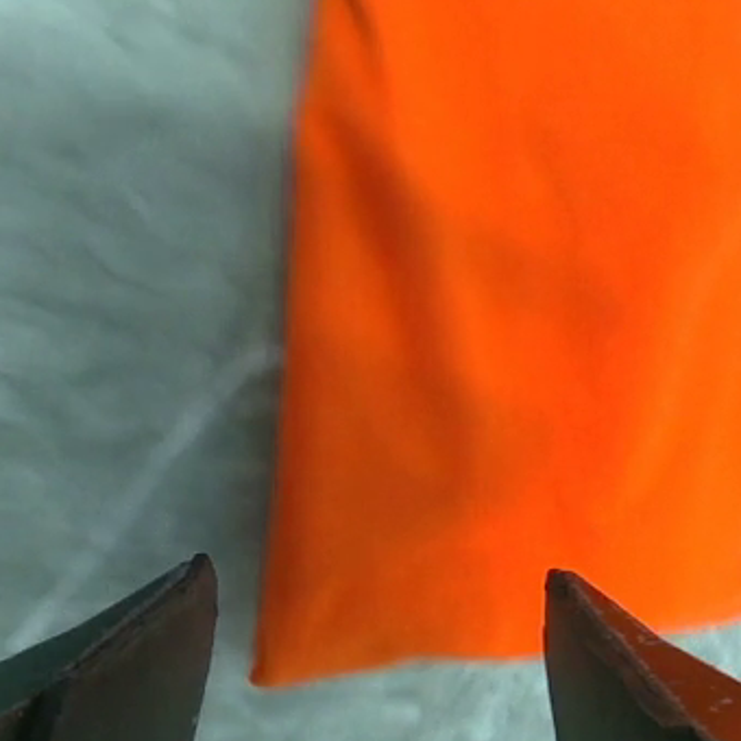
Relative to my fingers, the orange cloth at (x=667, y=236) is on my right.
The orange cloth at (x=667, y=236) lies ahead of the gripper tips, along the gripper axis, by 8.8 centimeters.
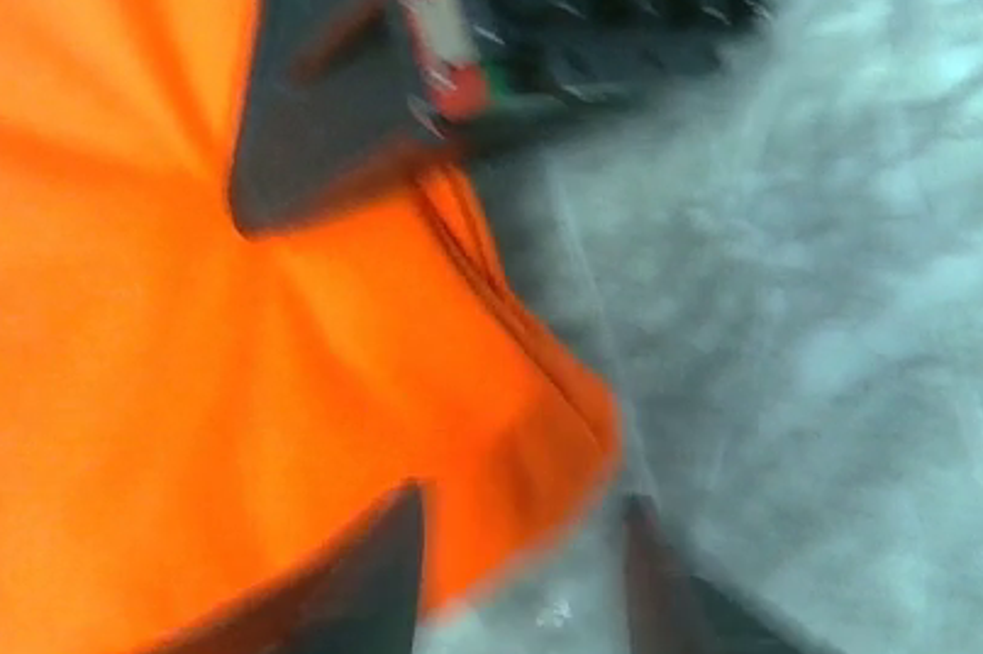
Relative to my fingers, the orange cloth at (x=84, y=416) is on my left.
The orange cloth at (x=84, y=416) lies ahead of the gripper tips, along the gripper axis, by 3.7 centimeters.
